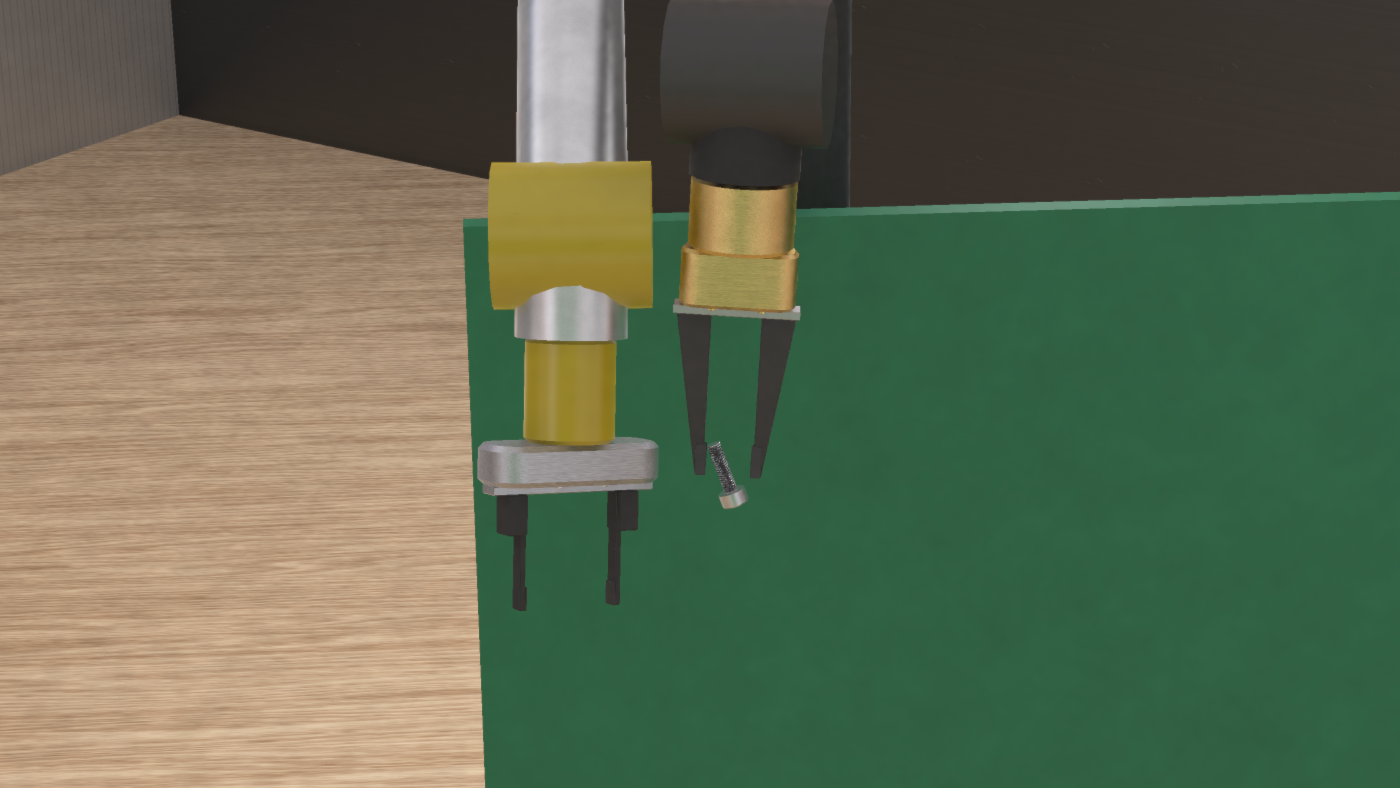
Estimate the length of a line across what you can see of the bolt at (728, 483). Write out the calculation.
Real size ~ 4.7 cm
Opposite edges: (713, 442), (737, 506)
Size in pixels = sqrt((737 - 713)**2 + (506 - 442)**2) = 68 px
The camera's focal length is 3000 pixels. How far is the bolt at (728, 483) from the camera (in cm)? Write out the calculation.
Depth = focal length * real size / size in pixels = 3000 * 4.7 / 68 = 207.4 cm
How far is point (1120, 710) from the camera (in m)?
2.492
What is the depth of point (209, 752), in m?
4.288
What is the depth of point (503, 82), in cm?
668.9
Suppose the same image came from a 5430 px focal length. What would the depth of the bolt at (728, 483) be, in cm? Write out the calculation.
Depth = focal length * real size / size in pixels = 5430 * 4.7 / 68 = 375.3 cm
